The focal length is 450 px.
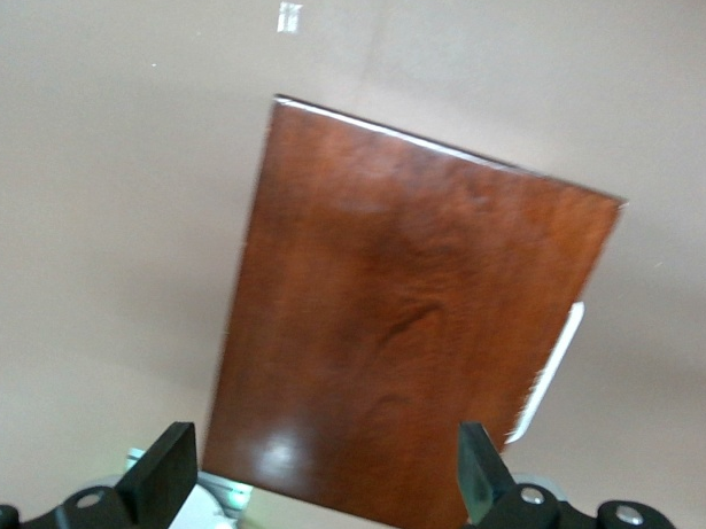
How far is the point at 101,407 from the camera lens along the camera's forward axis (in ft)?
2.179

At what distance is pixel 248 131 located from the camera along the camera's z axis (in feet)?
1.720

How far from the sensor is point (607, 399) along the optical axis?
0.585m

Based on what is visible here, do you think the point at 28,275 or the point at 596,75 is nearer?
the point at 596,75

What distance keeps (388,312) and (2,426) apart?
70.4cm

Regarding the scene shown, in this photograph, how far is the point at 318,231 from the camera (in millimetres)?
335

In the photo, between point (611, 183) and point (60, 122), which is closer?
point (611, 183)

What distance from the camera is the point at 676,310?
0.540 metres

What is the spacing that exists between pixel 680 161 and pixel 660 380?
0.920 ft

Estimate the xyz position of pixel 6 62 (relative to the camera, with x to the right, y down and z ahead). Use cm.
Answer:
(-40.7, -23.7, 52.5)

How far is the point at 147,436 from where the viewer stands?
67.3 cm

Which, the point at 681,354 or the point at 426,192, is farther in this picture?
the point at 681,354

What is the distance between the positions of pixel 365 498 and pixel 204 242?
1.169 ft

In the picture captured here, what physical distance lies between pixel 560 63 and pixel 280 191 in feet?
1.149

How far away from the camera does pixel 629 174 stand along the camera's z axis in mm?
500

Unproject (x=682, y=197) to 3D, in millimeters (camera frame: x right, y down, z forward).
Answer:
(376, -76, 502)

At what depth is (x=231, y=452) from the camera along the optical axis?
403 millimetres
